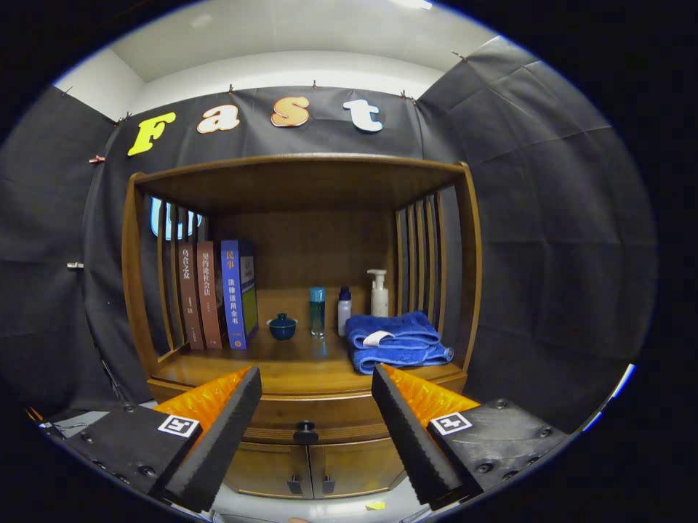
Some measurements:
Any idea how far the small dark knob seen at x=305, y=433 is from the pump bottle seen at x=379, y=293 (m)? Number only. 0.40
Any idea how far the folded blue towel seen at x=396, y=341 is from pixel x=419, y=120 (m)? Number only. 1.30
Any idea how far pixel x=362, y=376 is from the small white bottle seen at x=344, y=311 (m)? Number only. 0.23
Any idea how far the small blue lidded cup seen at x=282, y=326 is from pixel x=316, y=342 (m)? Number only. 0.09
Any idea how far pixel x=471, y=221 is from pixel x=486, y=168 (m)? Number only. 0.72
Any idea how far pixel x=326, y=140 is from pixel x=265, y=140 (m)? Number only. 0.28
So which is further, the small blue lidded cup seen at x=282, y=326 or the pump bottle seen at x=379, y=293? pump bottle
